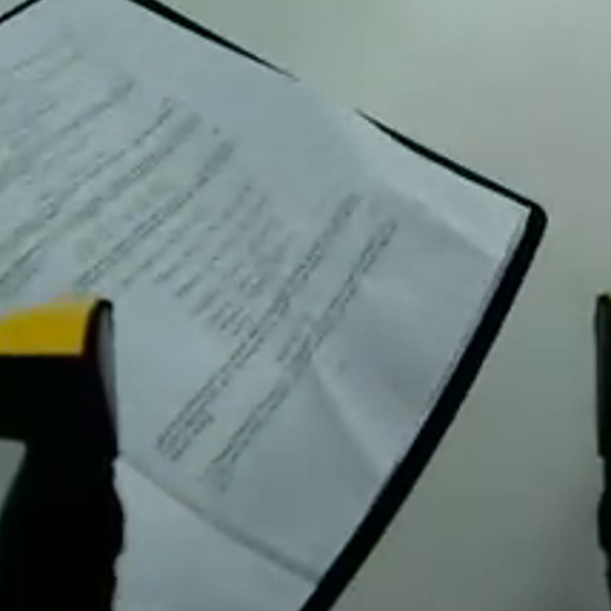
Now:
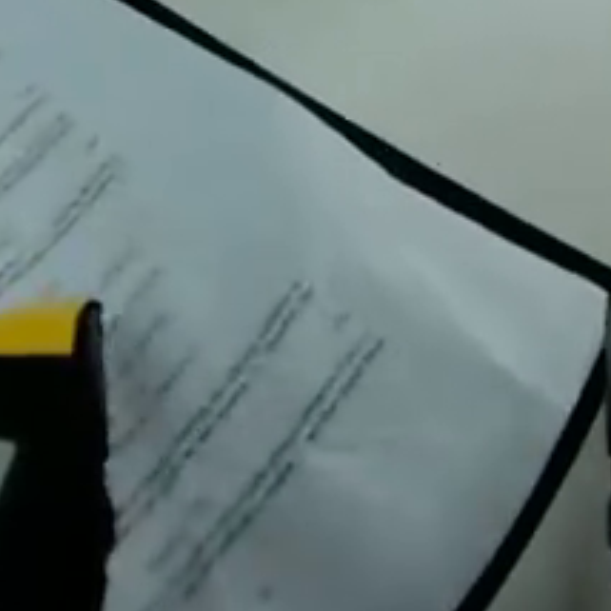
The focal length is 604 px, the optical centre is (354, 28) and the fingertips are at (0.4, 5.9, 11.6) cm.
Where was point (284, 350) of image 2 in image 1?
[345, 230]
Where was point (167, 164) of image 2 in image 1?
[268, 139]
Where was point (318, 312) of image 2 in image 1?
[363, 208]
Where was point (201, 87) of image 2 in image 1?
[280, 94]
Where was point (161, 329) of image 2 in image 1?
[273, 225]
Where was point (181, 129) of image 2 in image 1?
[270, 120]
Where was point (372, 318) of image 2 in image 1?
[393, 211]
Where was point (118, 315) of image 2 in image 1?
[246, 221]
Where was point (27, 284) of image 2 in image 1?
[184, 211]
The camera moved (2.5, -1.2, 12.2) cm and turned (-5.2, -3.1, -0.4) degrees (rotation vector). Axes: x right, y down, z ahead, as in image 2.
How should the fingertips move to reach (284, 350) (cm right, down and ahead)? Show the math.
In image 1: (345, 230)
Lens distortion: too large to triangulate
Depth ~ 12.3 cm
Right of the camera ~ -1.6 cm
Down from the camera ~ 7.3 cm
Offset = (right, down, depth) - fingertips = (-1.6, 7.3, 12.3) - (0.4, 5.9, 11.6) = (-2.0, 1.4, 0.7) cm
If I closed now, would that point be between the fingertips? maybe
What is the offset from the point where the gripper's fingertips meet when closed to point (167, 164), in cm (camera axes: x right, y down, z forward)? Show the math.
In image 1: (268, 139)
Lens distortion: small
Corrected for the turn = (268, 139) rotated by (5.2, 3.1, 0.4) degrees = (301, 82)
Shift in x = 301 - 167 = 134 px
Pixels from centre = 301 - 354 = -53 px
Depth = (focal length * move right - pixels from centre * move ahead) / shift = (604 * 2.5 - (-53) * 12.2) / 134 = (1510 - (-646.6)) / 134 = 2156.6 / 134 = 16.1 cm
Right of the camera ~ -5.3 cm
Down from the camera ~ 3.8 cm
Offset = (right, down, depth) - fingertips = (-5.3, 3.8, 16.1) - (0.4, 5.9, 11.6) = (-5.7, -2.1, 4.5) cm
If I closed now, would that point be between the fingertips? no
